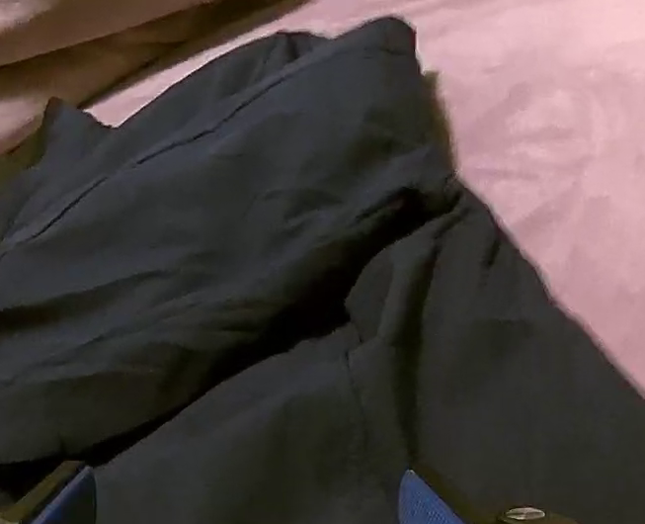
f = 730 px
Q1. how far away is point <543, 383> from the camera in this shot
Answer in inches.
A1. 8.1 inches

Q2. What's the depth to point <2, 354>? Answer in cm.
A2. 33.7 centimetres

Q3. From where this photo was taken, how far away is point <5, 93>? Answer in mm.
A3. 590 millimetres

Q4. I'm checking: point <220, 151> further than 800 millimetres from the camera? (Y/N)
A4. N

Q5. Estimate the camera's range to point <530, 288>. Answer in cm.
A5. 23.6 centimetres

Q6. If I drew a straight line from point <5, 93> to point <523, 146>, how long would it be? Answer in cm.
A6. 45.6 centimetres

